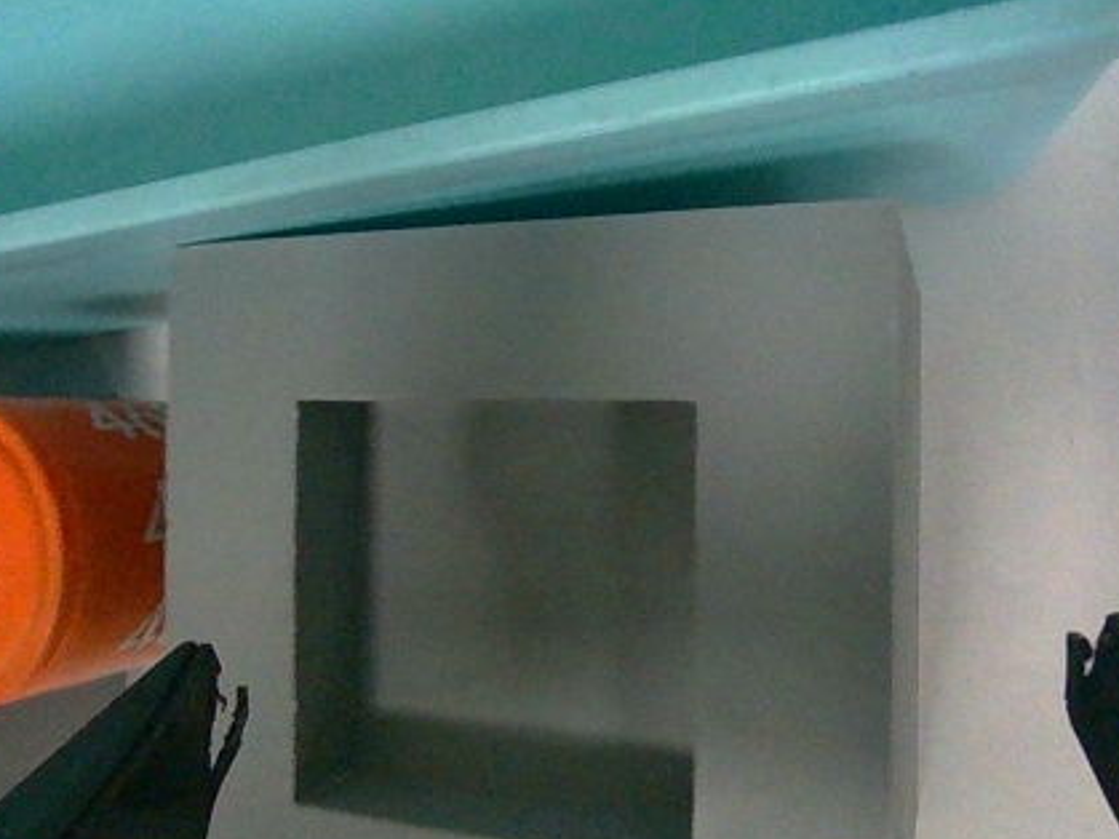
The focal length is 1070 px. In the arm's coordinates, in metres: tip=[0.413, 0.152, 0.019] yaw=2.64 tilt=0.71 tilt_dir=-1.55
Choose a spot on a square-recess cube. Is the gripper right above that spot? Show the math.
Square-recess cube: pixel (484, 800)
Spot straight below the gripper: (683, 619)
Gap right in the picture ≈ -0.025 m
Gap up in the picture ≈ -0.024 m
Picture right, in the arm's axes = (cos(yaw), sin(yaw)) = (cos(2.64), sin(2.64)) = (-0.877, 0.481)
Picture up, in the arm's axes = (-sin(yaw), cos(yaw)) = (-0.481, -0.877)
Move = gap right × picture right + gap up × picture up = -0.025 × (-0.877, 0.481) + (-0.024) × (-0.481, -0.877) = (0.033, 0.009) m
Target = tip + move = (0.413, 0.152) + (0.033, 0.009) = (0.446, 0.161) m
Length of the move = √(0.033² + 0.009²) = 0.034 m
Lined up (within 0.02 m)? 0.034 ≥ 0.02, so no
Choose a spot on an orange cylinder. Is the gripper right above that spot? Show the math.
Orange cylinder: pixel (4, 522)
Spot straight below the gripper: (683, 619)
Gap right in the picture ≈ -0.100 m
Gap up in the picture ≈ 0.009 m
Picture right, in the arm's axes = (cos(yaw), sin(yaw)) = (cos(2.64), sin(2.64)) = (-0.877, 0.481)
Picture up, in the arm's axes = (-sin(yaw), cos(yaw)) = (-0.481, -0.877)
Move = gap right × picture right + gap up × picture up = -0.100 × (-0.877, 0.481) + 0.009 × (-0.481, -0.877) = (0.083, -0.056) m
Target = tip + move = (0.413, 0.152) + (0.083, -0.056) = (0.496, 0.096) m
Length of the move = √(0.083² + (-0.056)²) = 0.100 m
Lined up (within 0.02 m)? 0.100 ≥ 0.02, so no
